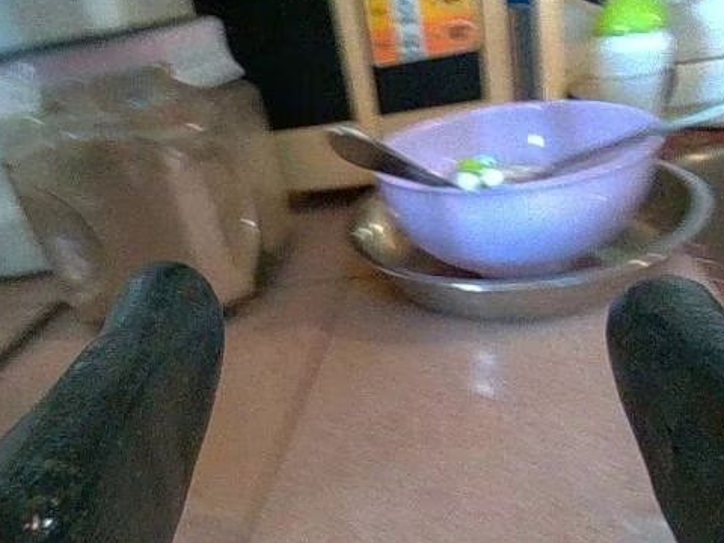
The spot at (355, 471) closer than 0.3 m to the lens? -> Yes.
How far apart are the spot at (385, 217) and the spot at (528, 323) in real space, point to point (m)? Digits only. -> 0.108
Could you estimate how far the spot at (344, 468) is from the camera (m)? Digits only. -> 0.218
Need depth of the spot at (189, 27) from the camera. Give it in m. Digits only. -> 0.309
